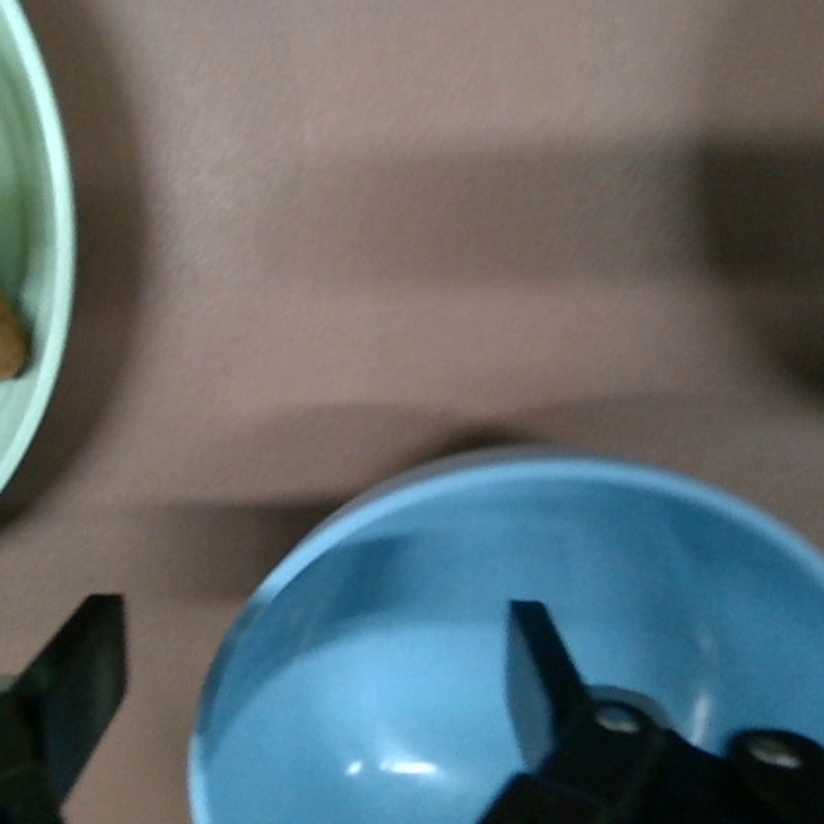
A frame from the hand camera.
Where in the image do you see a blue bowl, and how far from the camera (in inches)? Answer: (670,571), 7.0 in
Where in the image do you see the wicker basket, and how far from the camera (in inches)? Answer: Wicker basket not visible
